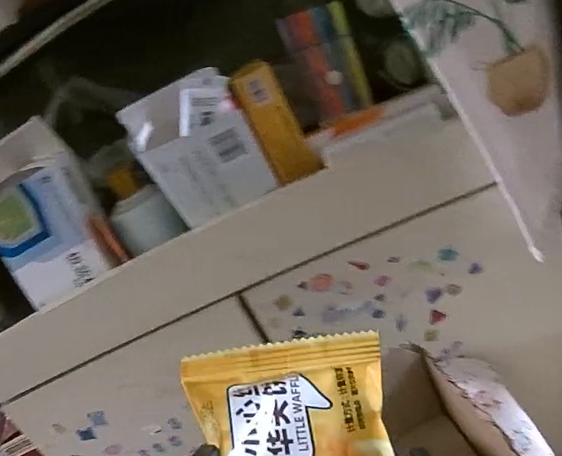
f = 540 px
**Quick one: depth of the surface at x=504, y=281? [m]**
around 0.413m

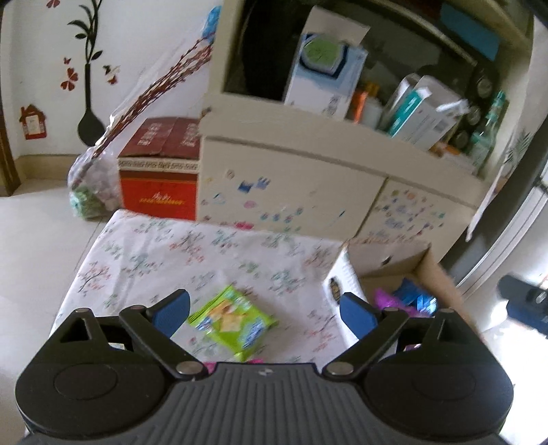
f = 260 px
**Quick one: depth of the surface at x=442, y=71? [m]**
around 0.287m

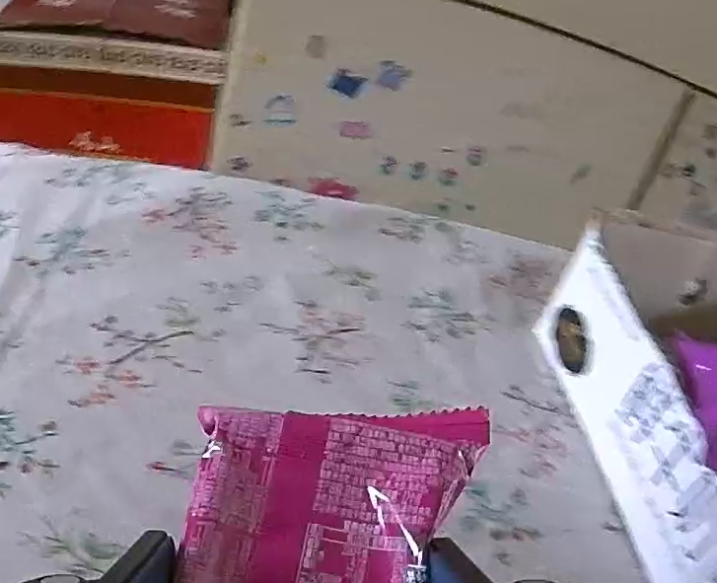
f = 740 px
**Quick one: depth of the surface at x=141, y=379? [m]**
around 0.301m

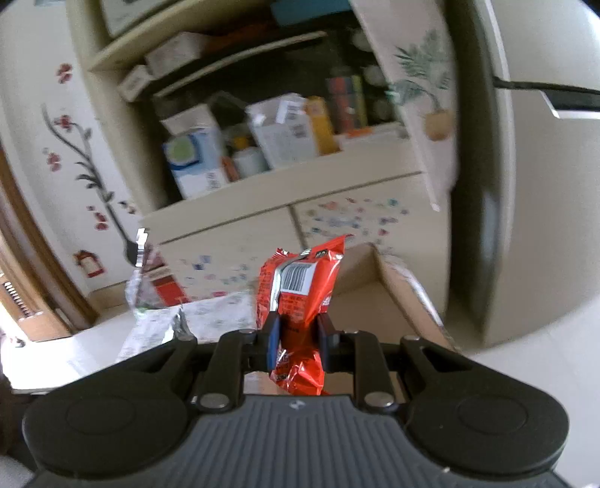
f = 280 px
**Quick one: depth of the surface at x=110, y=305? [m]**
around 1.201m

